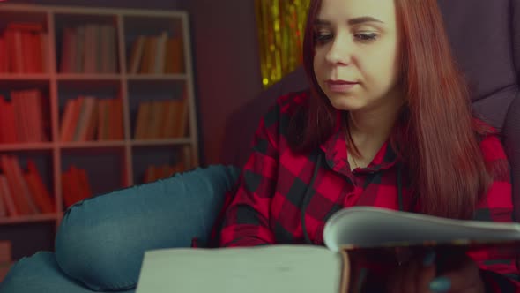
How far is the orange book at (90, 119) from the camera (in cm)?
297.7
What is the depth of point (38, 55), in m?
2.918
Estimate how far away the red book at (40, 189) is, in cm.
287.1
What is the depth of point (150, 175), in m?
3.146
